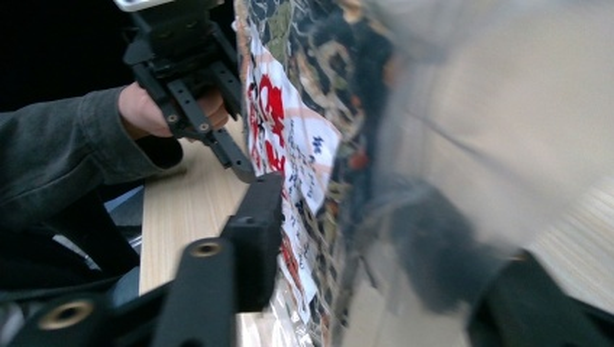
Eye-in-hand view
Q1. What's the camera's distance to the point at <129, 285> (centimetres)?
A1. About 41.6cm.

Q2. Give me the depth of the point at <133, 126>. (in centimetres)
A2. About 31.5cm.

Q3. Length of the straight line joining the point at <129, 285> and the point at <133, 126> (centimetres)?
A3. About 22.9cm.

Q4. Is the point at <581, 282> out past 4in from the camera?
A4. Yes.

